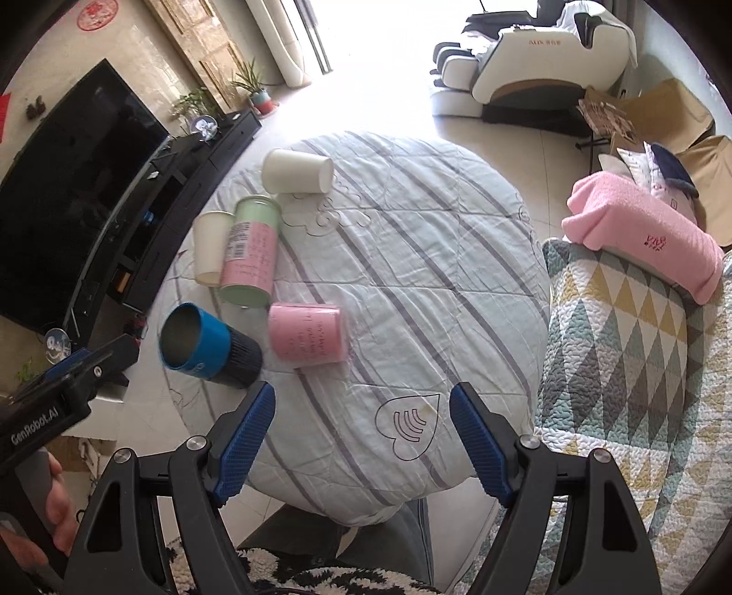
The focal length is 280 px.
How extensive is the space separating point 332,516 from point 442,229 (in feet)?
1.170

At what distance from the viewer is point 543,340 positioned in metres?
0.262

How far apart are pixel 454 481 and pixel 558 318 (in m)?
0.620

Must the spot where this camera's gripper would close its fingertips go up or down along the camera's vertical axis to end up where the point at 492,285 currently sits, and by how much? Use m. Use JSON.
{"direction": "up", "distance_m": 0.067}

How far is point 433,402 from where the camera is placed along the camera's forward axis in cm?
26.0

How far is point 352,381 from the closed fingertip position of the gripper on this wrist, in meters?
0.158

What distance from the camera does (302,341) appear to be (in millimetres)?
253

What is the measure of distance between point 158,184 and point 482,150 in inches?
71.93

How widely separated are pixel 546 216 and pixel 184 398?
56.89 inches

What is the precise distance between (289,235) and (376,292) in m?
0.152

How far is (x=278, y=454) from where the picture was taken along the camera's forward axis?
270 millimetres

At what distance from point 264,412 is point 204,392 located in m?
0.270

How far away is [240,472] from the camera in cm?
8.0

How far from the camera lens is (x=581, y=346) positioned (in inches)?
21.05

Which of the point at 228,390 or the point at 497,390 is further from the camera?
the point at 228,390

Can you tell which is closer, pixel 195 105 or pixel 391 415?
pixel 391 415

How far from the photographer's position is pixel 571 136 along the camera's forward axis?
1.168m

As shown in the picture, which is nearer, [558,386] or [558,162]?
[558,386]

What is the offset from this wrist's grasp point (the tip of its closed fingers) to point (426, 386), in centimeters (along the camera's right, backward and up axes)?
(6.3, -13.7, -3.5)

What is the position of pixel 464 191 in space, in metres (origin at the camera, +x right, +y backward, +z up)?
(0.137, -0.330, 0.161)

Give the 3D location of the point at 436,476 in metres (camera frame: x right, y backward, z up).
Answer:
(0.074, -0.238, -0.160)

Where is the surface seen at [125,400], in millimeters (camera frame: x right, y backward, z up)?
(-1444, -1215, -531)

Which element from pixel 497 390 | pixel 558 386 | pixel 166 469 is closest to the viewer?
pixel 166 469

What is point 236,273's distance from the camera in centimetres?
28.7

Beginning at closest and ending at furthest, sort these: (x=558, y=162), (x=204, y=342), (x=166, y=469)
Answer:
(x=166, y=469) < (x=204, y=342) < (x=558, y=162)

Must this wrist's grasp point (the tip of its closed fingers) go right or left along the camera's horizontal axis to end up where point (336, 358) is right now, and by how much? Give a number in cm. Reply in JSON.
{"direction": "left", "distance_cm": 2.5}

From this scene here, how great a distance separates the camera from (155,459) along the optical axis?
2.60 inches
